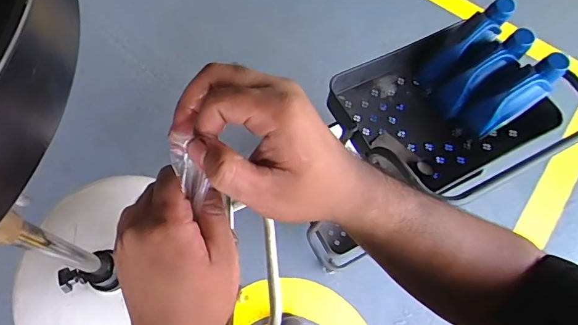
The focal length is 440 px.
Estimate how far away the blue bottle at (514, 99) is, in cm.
82.1
